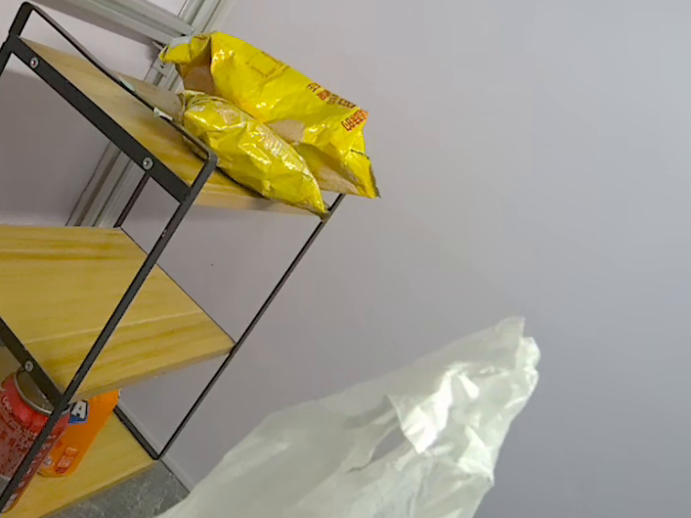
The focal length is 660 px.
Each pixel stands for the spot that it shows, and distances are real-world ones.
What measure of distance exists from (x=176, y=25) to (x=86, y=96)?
37.1 cm

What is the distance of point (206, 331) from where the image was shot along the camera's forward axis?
691 millimetres

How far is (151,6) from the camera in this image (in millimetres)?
721

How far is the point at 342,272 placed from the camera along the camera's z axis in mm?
789

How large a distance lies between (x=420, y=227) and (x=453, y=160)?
0.073 metres

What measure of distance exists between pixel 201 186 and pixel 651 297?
476 mm

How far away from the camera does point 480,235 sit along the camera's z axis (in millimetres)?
756

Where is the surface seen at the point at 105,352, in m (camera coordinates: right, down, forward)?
(-0.199, 0.074, 0.524)

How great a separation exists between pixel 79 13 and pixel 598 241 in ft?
1.818

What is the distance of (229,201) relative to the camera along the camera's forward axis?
0.477m

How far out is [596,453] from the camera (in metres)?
0.738

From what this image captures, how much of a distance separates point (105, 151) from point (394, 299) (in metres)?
0.410

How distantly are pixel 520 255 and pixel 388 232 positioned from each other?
128 mm

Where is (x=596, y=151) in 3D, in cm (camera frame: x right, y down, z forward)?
(22.3, -9.9, 73.0)

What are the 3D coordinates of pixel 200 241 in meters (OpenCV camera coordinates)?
(-0.183, -0.020, 0.824)

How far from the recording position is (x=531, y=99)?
0.741m

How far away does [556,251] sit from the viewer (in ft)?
2.430

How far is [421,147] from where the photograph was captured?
76.8 cm
